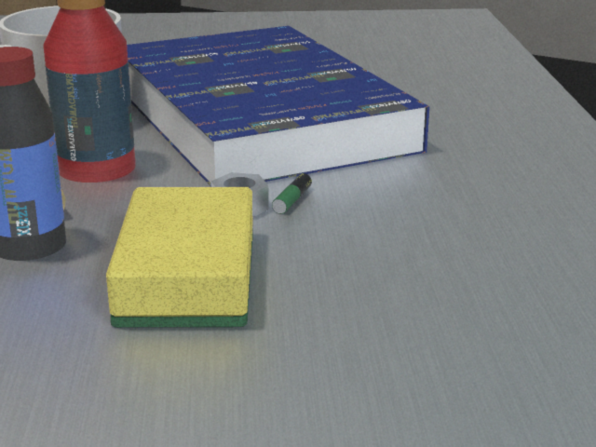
### Guess how far the bottle located at (x=89, y=93) is from the lens.
0.642 m.

### what is distance between the battery located at (x=291, y=194) and the sponge located at (x=182, y=259)
0.143 m.

### The sponge located at (x=182, y=259) vs the book located at (x=270, y=104): is the first one nearer the camera?
Yes.

### Give me the depth of the battery located at (x=291, y=194).
0.631 m.

### Which one is closer to the lens, the spot at pixel (x=313, y=264) or the spot at pixel (x=392, y=145), in this image?
The spot at pixel (x=313, y=264).

